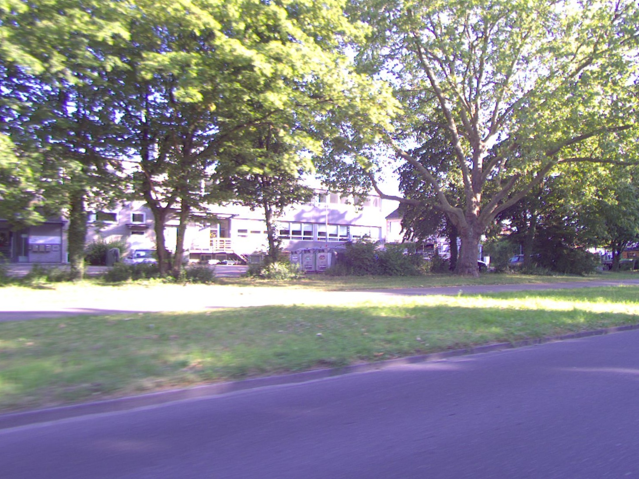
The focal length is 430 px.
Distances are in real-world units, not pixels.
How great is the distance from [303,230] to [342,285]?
35949 millimetres

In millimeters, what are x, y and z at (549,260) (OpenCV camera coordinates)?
(16781, 1460, 30642)

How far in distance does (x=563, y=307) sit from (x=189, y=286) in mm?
11550

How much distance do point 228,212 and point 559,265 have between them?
2706 centimetres

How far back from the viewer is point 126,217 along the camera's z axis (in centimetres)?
3485

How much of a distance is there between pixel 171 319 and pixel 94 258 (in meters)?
29.2

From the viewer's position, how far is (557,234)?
29465 mm

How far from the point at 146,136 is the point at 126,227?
60.4ft

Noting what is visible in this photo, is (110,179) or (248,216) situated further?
(248,216)

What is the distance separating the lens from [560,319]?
8.70 metres

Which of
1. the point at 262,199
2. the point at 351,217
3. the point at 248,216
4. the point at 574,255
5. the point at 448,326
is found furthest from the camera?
the point at 351,217

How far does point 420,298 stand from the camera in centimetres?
1097

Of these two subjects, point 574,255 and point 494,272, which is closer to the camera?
point 494,272

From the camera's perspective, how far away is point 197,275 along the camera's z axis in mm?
17130

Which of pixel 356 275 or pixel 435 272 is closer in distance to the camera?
pixel 356 275

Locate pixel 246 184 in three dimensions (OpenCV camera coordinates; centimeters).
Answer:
(-334, -241, 1995)

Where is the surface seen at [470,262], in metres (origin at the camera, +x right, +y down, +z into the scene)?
(8.17, 1.21, 22.93)

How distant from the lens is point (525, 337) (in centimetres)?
741

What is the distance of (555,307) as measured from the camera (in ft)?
34.2

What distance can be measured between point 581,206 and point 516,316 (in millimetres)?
20848

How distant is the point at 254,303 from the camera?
9.97 m

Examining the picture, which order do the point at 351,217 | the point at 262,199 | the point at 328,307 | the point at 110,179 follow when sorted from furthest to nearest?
the point at 351,217 > the point at 262,199 > the point at 110,179 > the point at 328,307

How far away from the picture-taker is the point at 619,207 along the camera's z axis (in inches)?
949
